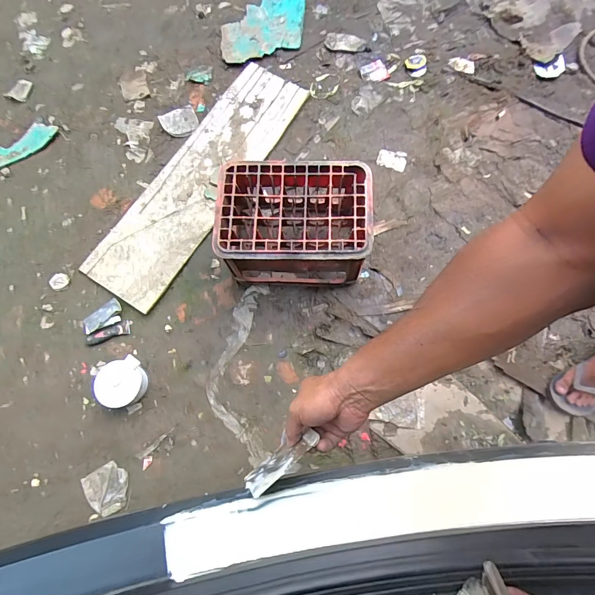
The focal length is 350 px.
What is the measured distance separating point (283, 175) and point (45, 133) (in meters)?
1.029

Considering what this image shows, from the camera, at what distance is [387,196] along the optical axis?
117.0cm

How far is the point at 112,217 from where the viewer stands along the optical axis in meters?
1.209

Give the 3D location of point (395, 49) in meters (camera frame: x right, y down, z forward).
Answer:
(0.384, -0.966, 1.370)

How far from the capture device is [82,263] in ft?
3.775

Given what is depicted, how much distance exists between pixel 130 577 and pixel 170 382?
683 millimetres

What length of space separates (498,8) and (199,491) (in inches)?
79.06

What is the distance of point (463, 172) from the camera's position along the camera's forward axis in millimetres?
1181

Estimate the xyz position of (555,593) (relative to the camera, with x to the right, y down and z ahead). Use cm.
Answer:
(24.9, 28.5, 33.8)

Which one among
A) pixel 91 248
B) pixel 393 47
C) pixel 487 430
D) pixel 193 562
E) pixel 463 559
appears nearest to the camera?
pixel 463 559

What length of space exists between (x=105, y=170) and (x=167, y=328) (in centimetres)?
64.9

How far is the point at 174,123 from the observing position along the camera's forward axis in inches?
51.19

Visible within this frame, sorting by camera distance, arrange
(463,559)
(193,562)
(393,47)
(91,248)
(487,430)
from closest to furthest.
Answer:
(463,559) → (193,562) → (487,430) → (91,248) → (393,47)

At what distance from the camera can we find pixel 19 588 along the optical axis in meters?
0.394

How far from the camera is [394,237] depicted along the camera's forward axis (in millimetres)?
1131

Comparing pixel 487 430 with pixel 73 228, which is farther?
pixel 73 228

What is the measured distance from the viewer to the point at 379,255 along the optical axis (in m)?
1.116

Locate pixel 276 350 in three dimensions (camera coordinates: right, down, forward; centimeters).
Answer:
(-6.2, 16.0, 106.1)

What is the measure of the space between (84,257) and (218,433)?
72.5 centimetres

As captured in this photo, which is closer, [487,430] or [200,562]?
[200,562]

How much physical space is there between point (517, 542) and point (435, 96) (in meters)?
1.397

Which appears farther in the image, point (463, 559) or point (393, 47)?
point (393, 47)

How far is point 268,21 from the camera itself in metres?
1.431
